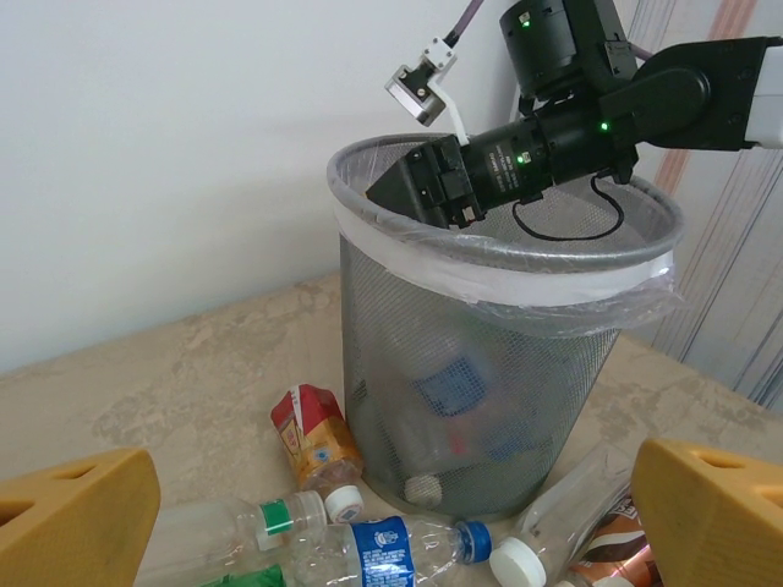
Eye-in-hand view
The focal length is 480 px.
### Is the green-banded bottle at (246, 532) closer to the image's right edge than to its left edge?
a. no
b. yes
a

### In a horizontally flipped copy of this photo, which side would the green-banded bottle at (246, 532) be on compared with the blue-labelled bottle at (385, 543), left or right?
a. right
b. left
a

